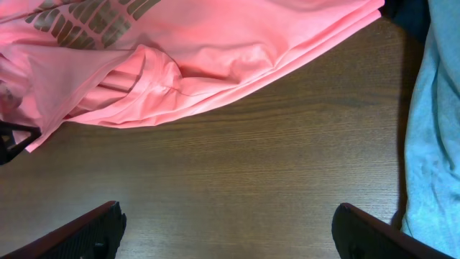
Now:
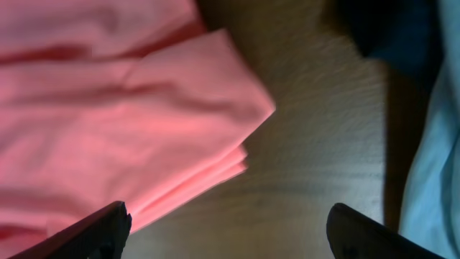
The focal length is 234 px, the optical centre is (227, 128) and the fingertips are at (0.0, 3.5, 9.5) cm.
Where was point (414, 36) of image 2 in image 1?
[415, 8]
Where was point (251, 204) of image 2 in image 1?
[317, 110]
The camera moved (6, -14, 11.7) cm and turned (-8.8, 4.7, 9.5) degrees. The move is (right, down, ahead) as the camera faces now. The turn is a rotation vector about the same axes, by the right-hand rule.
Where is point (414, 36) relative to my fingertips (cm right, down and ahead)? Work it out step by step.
In image 1: (415, 8)
Lens distortion: small
With the camera's turn undone = (415, 8) rotated by (8.8, -4.7, -9.5) degrees = (377, -63)
Parallax in y = -63 - 36 = -99 px
Pixels from centre = -63 - 128 = -191 px
Depth = (focal length * move down - pixels from centre * move ahead) / parallax = (234 * (-14) - (-191) * 11.7) / (-99) = (-3276 - (-2234.7)) / (-99) = -1041.3 / (-99) = 10.5 cm
Right of the camera = (x - centre x) * depth / focal length = (414 - 227) * 10.5 / 234 = 8.4 cm
Down from the camera = (y - centre y) * depth / focal length = (36 - 128) * 10.5 / 234 = -4.1 cm
Offset = (right, down, depth) - fingertips = (8.4, -4.1, 10.5) - (0.0, 3.5, 9.5) = (8.4, -7.6, 1.0) cm
Would the fingertips close on that exact spot? no
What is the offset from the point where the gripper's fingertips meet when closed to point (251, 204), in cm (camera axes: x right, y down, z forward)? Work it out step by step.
In image 1: (317, 110)
Lens distortion: small
With the camera's turn undone = (317, 110) rotated by (8.8, -4.7, -9.5) degrees = (291, 61)
Parallax in y = 61 - 204 = -143 px
Pixels from centre = 61 - 128 = -67 px
Depth = (focal length * move down - pixels from centre * move ahead) / parallax = (234 * (-14) - (-67) * 11.7) / (-143) = (-3276 - (-783.9)) / (-143) = -2492.1 / (-143) = 17.4 cm
Right of the camera = (x - centre x) * depth / focal length = (251 - 227) * 17.4 / 234 = 1.8 cm
Down from the camera = (y - centre y) * depth / focal length = (204 - 128) * 17.4 / 234 = 5.7 cm
Offset = (right, down, depth) - fingertips = (1.8, 5.7, 17.4) - (0.0, 3.5, 9.5) = (1.8, 2.2, 7.9) cm
Would the fingertips close on that exact spot? no
